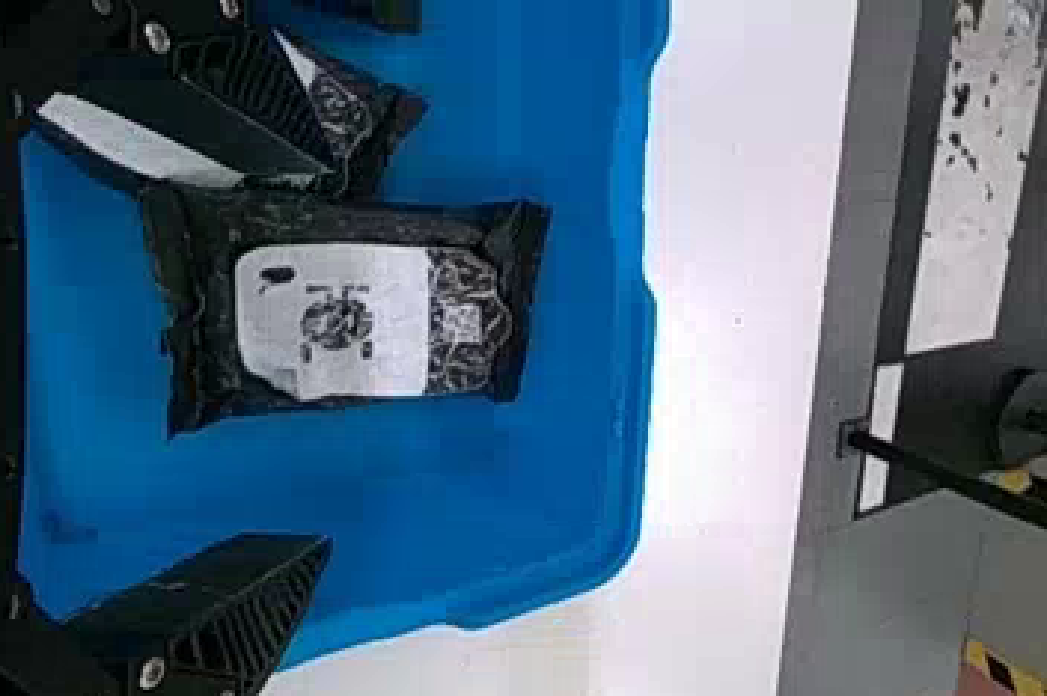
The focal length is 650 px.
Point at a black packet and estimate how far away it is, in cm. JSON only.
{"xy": [349, 304], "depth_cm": 21.6}
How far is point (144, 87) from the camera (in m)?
0.128
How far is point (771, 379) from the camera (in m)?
0.382
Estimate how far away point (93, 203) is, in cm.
21.1
